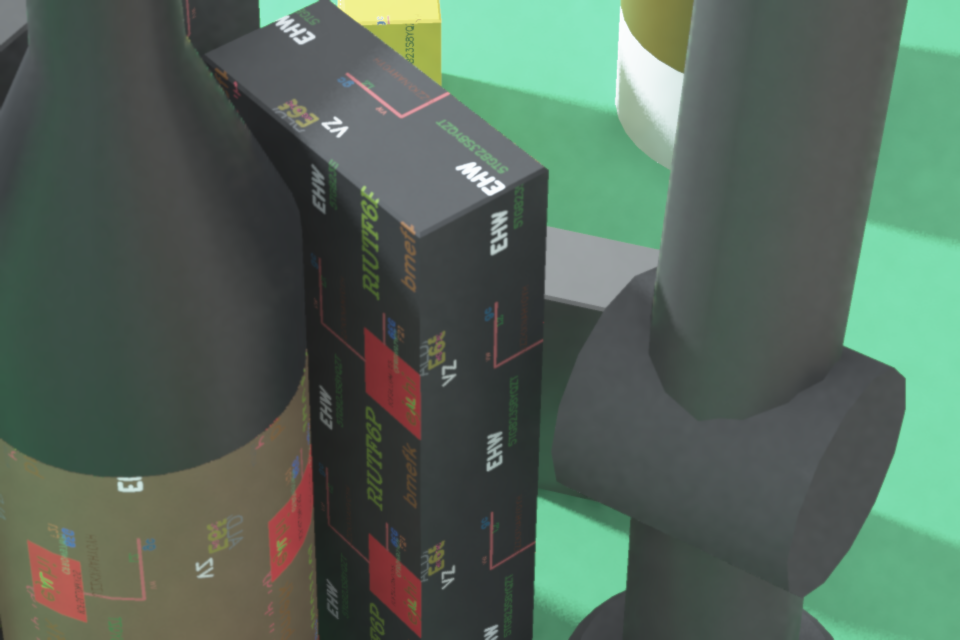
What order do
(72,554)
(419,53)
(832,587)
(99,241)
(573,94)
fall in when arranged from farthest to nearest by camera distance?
(573,94) > (419,53) > (832,587) > (72,554) > (99,241)

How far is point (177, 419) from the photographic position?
0.631m

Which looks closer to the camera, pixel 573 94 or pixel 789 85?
pixel 789 85

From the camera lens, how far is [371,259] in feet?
2.194

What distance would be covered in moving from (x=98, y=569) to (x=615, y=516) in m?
0.217

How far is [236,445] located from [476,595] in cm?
11.7

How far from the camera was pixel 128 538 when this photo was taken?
653mm

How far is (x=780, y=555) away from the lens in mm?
662

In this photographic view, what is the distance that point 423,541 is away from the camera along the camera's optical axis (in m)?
0.713

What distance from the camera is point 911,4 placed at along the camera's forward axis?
1.016 metres

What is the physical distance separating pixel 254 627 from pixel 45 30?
16.4cm

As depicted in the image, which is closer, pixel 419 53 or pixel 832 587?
pixel 832 587

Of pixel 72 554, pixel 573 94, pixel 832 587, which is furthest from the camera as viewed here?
pixel 573 94

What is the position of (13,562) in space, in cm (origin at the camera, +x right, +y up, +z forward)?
(-10.6, -5.5, 67.7)

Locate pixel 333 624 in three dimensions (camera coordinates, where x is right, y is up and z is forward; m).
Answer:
(-0.038, -0.079, 0.775)

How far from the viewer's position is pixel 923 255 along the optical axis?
0.922m

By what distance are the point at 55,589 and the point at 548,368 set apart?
0.188 m

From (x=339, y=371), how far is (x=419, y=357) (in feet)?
0.134

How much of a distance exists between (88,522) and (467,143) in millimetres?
119

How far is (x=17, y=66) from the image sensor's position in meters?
0.654

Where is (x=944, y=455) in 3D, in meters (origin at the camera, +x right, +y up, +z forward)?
(0.134, -0.039, 0.858)

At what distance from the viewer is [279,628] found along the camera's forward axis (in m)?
0.696

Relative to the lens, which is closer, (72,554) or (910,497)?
(72,554)
